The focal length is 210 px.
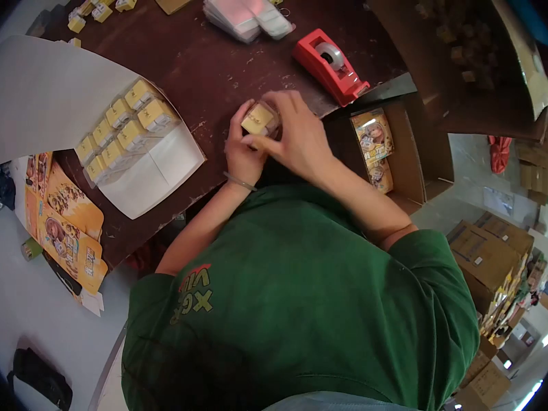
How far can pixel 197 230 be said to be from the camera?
0.350 meters

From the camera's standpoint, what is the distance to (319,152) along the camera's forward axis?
0.278m

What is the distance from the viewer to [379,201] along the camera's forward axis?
31.2 centimetres

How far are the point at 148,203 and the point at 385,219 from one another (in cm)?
43.9

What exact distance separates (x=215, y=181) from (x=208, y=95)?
175 millimetres

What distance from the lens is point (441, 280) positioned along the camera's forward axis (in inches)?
6.80

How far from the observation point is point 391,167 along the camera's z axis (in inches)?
31.16

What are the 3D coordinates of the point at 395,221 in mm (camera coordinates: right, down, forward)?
(204, 28, 313)

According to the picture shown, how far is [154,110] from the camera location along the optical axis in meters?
0.273

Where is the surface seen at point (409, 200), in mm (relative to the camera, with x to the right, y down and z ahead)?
(555, -17, 734)

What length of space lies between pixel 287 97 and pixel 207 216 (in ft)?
0.768

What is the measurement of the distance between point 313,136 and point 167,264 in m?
0.317

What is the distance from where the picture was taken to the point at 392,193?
829mm

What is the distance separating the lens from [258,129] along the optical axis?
11.92 inches

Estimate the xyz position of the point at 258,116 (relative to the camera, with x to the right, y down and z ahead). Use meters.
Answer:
(-0.023, -0.136, 0.300)

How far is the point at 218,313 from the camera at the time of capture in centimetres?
18.0

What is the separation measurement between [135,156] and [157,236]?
2.614ft
